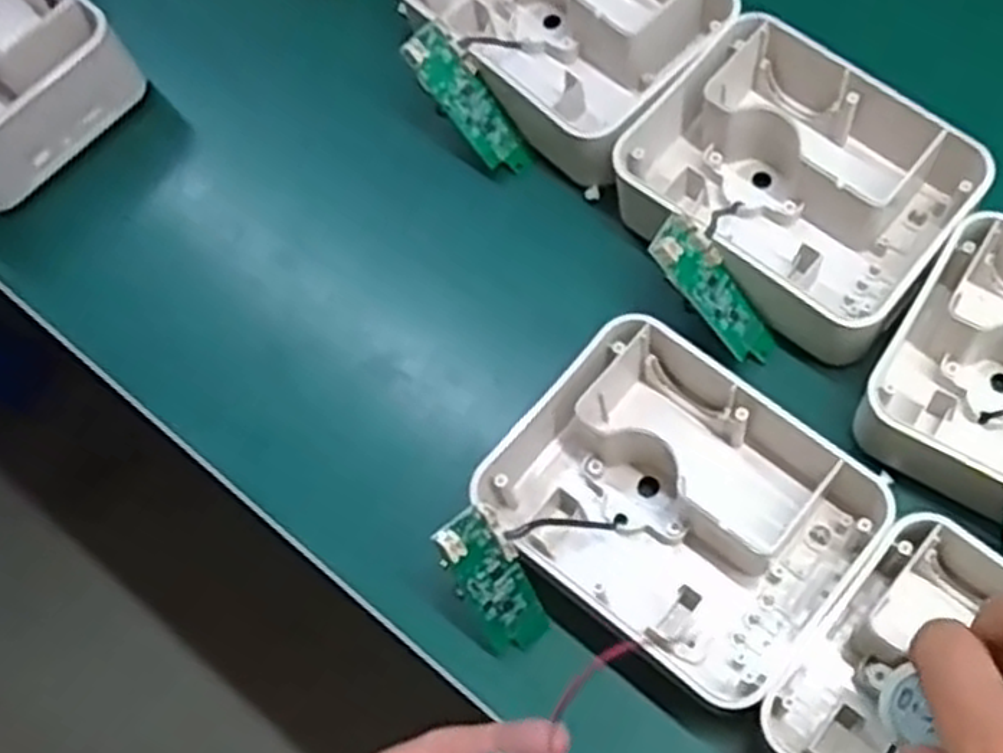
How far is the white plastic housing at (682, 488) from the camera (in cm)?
37.2
